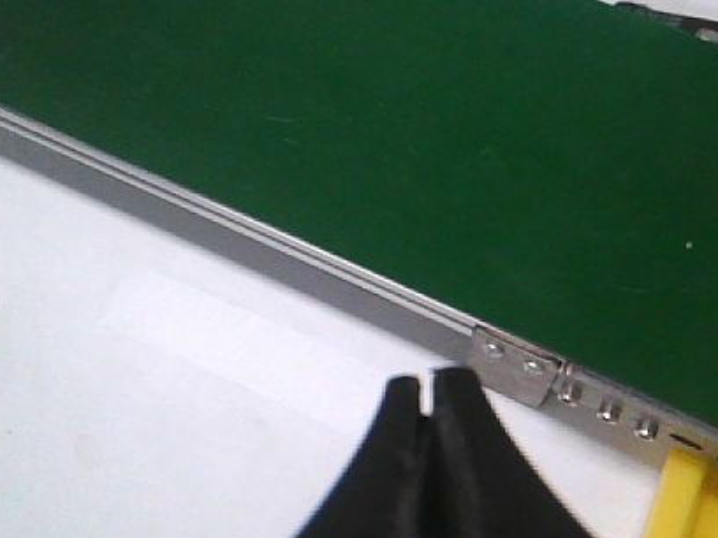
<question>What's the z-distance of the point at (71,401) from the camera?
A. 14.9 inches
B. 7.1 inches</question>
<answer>A</answer>
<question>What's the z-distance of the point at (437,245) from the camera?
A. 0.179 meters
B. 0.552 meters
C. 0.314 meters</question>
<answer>C</answer>
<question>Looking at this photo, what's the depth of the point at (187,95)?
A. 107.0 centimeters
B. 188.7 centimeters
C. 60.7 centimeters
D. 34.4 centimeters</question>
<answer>D</answer>
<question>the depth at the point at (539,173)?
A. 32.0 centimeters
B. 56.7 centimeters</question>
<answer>A</answer>
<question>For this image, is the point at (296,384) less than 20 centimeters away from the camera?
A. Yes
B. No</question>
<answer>B</answer>
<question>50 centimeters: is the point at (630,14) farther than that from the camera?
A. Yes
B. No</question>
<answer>B</answer>
